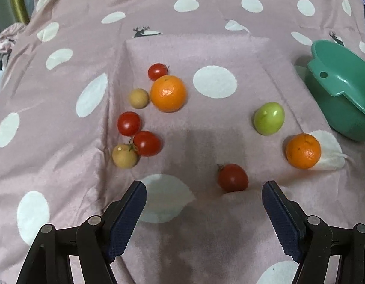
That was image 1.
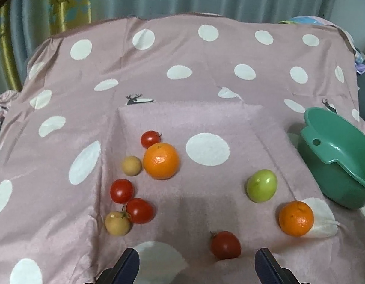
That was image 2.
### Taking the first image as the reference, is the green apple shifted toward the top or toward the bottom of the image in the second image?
Toward the bottom.

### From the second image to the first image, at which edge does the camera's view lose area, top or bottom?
Top.

